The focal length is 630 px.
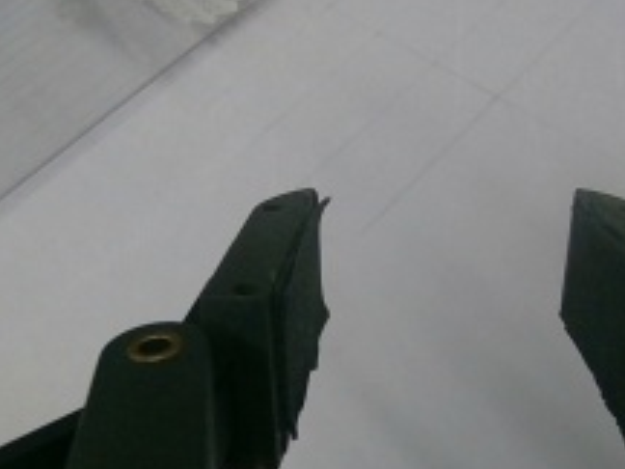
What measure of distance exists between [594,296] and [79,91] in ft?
0.81

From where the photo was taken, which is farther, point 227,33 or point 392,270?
point 227,33

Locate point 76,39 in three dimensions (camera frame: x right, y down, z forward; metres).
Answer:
(-0.106, -0.089, 0.300)

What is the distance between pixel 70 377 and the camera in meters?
0.21

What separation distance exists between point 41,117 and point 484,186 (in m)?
0.19

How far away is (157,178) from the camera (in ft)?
0.80

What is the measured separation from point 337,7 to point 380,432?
17.9 centimetres

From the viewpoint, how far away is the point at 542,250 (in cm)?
18.4

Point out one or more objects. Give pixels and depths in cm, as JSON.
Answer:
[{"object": "bin", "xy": [1, 65], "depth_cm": 30.4}]

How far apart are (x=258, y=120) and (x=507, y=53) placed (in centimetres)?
9.8

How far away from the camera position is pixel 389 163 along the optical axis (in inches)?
8.53

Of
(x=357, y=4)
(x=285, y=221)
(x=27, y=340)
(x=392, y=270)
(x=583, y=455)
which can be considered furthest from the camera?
(x=357, y=4)

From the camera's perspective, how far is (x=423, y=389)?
0.17m

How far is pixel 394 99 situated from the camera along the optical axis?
9.10 inches

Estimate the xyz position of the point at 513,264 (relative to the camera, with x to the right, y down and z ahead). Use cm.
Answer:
(6.1, 0.9, 18.5)

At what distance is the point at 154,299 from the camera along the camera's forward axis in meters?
0.21

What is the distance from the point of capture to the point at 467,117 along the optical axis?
218 millimetres
